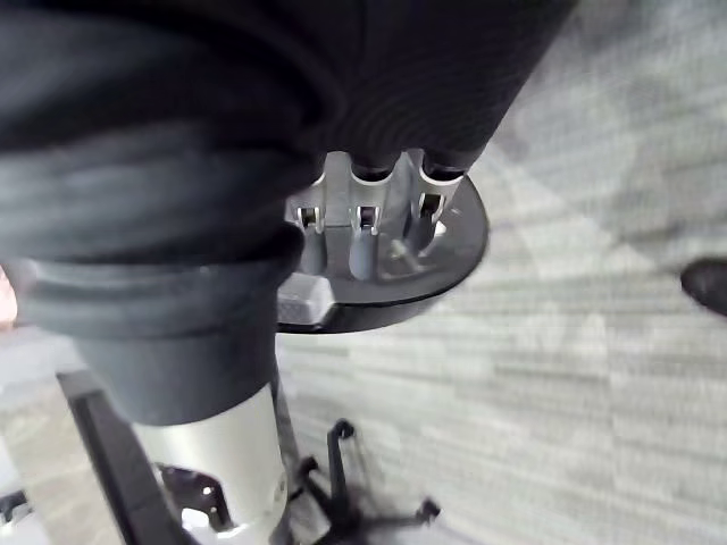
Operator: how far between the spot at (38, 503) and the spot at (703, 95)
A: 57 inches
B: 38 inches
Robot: A: 57 inches
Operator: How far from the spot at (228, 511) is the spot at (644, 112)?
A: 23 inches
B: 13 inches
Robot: A: 23 inches
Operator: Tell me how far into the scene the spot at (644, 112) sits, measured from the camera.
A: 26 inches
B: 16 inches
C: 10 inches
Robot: B: 16 inches
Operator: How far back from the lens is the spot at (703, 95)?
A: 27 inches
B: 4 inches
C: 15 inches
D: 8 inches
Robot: C: 15 inches
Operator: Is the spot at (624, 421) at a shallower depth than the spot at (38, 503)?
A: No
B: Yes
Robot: B: Yes
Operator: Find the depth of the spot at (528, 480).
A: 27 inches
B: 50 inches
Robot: A: 27 inches
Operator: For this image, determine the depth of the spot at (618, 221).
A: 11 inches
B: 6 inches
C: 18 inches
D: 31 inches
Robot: C: 18 inches
